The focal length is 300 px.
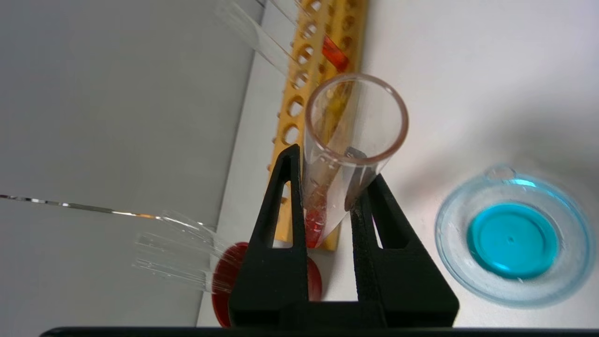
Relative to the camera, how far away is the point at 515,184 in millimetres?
241

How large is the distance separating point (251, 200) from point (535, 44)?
36.4cm

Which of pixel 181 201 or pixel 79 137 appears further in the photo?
pixel 181 201

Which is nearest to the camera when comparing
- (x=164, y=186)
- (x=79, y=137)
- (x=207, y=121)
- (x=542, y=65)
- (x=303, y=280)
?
(x=303, y=280)

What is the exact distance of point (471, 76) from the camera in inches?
11.22

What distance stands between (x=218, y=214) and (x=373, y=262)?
0.432m

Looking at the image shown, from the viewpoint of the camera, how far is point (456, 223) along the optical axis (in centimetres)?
25.8

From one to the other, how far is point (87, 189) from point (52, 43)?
159 mm

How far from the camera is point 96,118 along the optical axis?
0.347 meters

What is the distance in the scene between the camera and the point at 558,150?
22.9 centimetres

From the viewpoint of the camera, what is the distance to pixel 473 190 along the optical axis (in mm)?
258

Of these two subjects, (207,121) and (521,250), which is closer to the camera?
(521,250)

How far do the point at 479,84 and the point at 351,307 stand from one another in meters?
0.289

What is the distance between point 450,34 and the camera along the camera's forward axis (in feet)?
1.015

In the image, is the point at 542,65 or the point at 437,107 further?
the point at 437,107

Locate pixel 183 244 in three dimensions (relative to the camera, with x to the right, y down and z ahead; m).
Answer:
(-0.163, 0.113, 0.436)

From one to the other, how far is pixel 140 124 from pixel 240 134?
6.21 inches

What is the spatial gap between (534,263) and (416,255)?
0.209m

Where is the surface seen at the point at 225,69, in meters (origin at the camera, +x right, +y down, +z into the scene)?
(-0.115, -0.156, 0.488)

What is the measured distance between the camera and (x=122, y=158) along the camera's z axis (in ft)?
1.213

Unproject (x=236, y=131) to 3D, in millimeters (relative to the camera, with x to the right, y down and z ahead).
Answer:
(-101, -59, 507)

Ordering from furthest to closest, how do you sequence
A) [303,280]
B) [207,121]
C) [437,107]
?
[207,121] → [437,107] → [303,280]

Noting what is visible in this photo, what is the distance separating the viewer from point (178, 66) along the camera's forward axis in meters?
0.424
